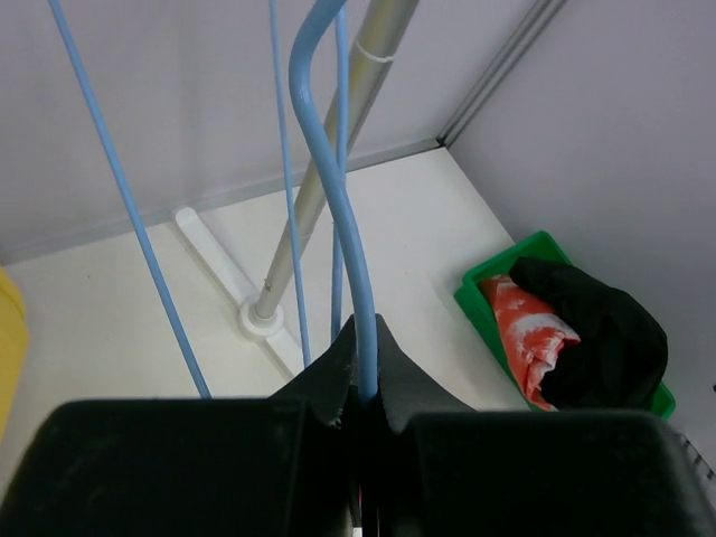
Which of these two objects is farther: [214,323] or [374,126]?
[374,126]

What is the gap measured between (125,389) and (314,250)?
0.312 meters

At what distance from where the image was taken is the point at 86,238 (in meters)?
0.546

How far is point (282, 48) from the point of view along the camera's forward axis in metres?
0.488

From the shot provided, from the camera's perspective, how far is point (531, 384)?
1.791ft

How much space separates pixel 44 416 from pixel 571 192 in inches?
32.95

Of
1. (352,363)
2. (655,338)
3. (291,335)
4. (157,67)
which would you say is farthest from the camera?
(291,335)

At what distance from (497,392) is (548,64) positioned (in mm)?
555

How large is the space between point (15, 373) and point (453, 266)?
61.1 cm

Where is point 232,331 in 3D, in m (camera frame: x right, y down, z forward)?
(-0.169, 0.080, 0.562)

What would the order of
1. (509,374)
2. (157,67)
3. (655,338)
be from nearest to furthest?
1. (157,67)
2. (655,338)
3. (509,374)

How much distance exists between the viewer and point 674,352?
2.440 ft

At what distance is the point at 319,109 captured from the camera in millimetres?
625

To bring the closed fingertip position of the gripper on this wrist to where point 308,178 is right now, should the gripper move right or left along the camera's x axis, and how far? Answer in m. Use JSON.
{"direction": "left", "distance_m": 0.040}

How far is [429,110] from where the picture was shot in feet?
2.691

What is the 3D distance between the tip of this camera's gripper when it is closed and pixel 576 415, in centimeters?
11.7

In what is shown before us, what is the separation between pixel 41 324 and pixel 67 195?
0.488ft

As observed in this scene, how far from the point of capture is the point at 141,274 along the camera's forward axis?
21.69 inches

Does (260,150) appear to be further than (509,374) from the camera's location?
No

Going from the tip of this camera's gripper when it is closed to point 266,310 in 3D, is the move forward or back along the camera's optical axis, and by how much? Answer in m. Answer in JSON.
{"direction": "forward", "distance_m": 0.370}

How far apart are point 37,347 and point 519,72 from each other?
2.742ft

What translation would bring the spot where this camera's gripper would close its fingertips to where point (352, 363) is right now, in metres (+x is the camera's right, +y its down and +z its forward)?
(-0.003, 0.002, -0.049)

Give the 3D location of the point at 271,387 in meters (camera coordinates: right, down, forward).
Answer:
(-0.116, 0.149, 0.549)

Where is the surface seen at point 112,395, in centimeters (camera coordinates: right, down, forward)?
(-27.8, 13.9, 47.8)

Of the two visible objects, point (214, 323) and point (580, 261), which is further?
point (580, 261)

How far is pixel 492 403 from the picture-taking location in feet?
2.180

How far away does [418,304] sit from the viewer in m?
0.696
